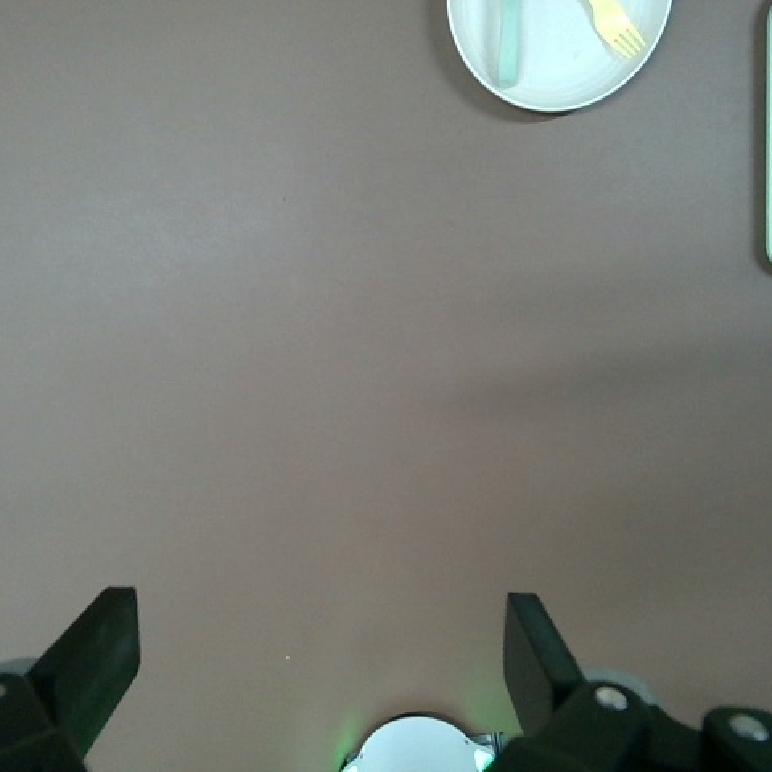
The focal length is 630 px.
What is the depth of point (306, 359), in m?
0.649
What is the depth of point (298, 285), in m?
0.632
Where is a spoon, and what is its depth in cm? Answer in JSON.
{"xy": [507, 42], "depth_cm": 57.2}
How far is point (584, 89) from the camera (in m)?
0.583
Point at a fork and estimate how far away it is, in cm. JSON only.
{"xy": [620, 24], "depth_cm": 56.8}
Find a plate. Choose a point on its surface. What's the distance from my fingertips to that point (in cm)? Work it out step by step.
Where the fingertips would meet: pixel (323, 628), depth ≈ 16.4 cm
Plate: pixel (558, 79), depth ≈ 58.2 cm
Forward = object depth - fingertip depth = 58.2 - 16.4 = 41.8 cm
Right of the fingertips ≈ 19.5 cm
Down from the fingertips ≈ -35.7 cm
Distance = √(forward² + right² + down²) = √(41.8² + 19.5² + (-35.7)²) = 58.3 cm
